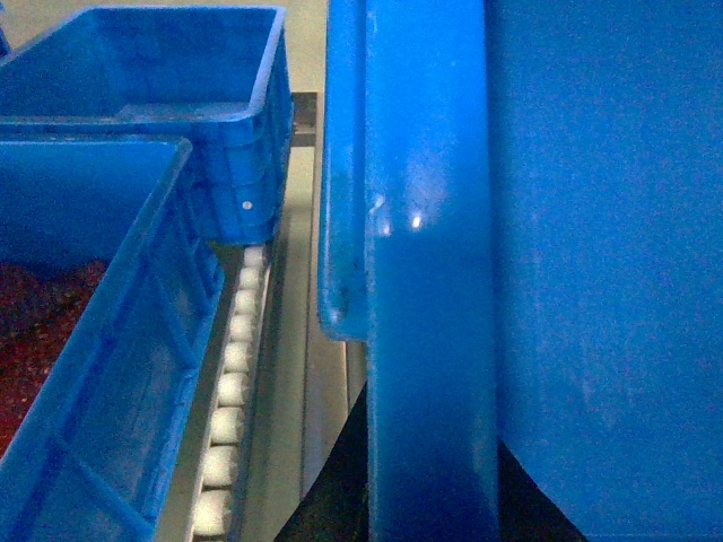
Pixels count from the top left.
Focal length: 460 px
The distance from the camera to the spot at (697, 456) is 0.214 m.
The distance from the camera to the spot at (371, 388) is 0.062 m.
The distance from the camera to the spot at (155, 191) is 0.348 m.
